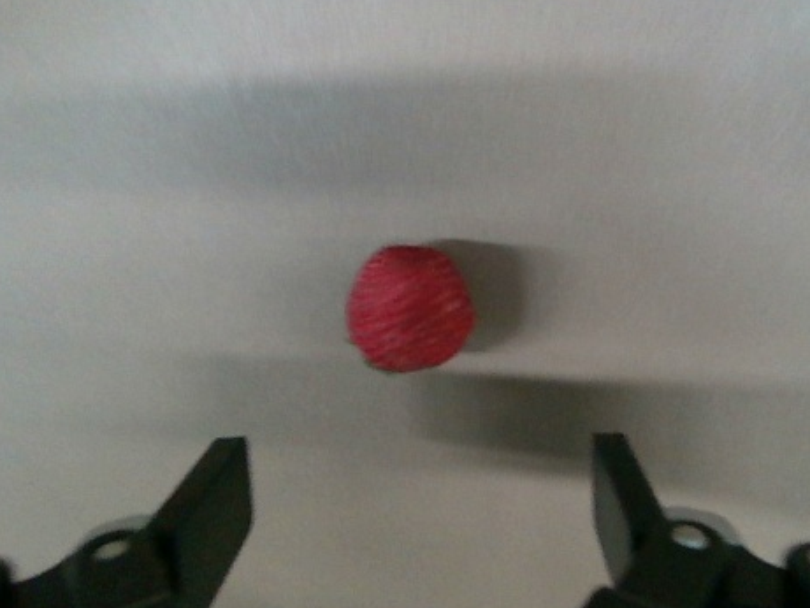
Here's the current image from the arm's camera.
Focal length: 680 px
<question>The red berry is the target. How far do I shift sideways and vertically to align?
[A] left by 0.2 centimetres / down by 3.6 centimetres
[B] left by 0.2 centimetres / up by 3.6 centimetres</question>
<answer>[B]</answer>
